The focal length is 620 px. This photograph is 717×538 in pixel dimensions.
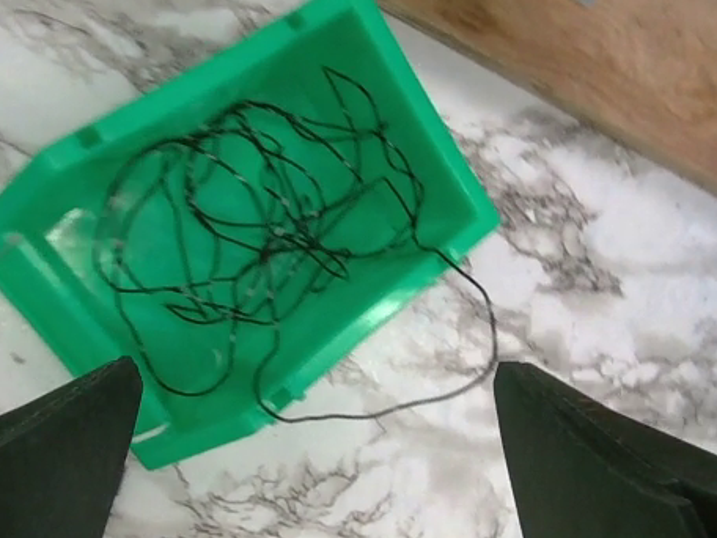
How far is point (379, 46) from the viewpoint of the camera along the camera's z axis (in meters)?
0.250

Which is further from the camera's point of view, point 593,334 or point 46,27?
point 593,334

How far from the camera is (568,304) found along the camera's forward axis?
390 mm

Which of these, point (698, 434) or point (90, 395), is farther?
point (698, 434)

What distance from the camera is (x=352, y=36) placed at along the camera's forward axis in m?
0.255

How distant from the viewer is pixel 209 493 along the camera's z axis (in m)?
0.292

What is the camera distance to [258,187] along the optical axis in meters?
0.303

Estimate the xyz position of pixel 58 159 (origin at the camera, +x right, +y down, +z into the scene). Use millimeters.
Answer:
(-98, -36, 200)

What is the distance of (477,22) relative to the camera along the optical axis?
1.158ft

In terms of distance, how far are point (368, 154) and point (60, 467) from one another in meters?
0.225

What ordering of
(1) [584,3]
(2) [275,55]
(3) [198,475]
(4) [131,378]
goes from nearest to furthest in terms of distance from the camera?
(4) [131,378]
(2) [275,55]
(3) [198,475]
(1) [584,3]

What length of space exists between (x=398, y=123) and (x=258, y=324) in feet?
0.379

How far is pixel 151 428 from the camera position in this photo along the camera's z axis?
24.1cm

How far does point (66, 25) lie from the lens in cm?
27.5

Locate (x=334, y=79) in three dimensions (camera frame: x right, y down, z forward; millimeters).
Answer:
(-11, -85, 283)

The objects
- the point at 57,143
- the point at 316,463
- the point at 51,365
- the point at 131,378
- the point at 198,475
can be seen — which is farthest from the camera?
the point at 316,463

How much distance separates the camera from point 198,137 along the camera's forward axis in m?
0.284

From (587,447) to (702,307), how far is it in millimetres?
405

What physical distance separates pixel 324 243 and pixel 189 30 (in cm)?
12.1

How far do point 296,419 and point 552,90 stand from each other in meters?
0.244

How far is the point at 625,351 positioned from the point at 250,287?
0.258m

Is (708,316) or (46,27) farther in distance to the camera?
(708,316)

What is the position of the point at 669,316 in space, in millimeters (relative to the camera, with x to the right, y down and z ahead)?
(215, 34, 427)
